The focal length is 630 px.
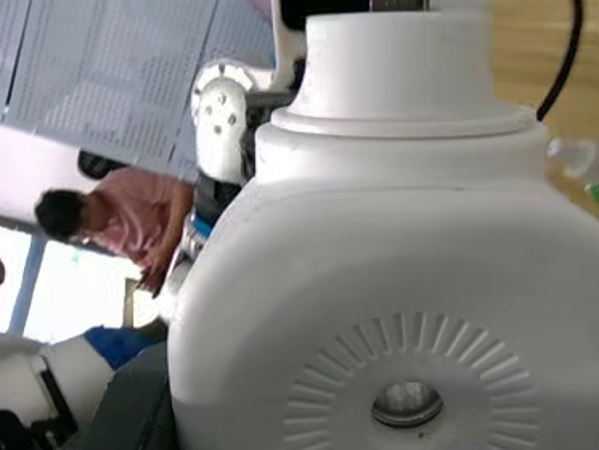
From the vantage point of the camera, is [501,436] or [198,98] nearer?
[501,436]

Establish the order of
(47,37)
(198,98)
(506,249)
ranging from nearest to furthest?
(506,249) → (198,98) → (47,37)

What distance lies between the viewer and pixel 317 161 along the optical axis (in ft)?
0.235

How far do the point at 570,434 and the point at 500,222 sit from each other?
2.7cm

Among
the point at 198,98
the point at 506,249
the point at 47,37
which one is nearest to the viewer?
the point at 506,249

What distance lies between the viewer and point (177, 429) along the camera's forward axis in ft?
0.247

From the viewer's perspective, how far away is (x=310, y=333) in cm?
6.8

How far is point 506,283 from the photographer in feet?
0.214

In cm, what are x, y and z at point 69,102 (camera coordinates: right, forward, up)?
(-50.2, 142.9, 26.5)

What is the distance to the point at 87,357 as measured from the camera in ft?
1.192

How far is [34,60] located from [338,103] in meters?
1.470

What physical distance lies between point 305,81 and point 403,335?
0.033 m

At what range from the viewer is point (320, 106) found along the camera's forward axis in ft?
0.243

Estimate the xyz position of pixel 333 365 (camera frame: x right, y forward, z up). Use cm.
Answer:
(0.4, 7.0, -1.6)

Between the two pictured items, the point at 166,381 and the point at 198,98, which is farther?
the point at 198,98

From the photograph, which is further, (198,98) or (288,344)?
(198,98)

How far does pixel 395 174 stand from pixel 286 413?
0.030m

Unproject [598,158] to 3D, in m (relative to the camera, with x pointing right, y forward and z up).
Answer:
(0.188, 0.386, 0.042)

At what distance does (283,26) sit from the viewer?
25.3cm

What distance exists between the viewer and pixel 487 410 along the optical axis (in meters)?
0.070

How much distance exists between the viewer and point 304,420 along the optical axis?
0.235 ft

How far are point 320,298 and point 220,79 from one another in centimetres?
28.7

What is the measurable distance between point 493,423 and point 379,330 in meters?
0.018
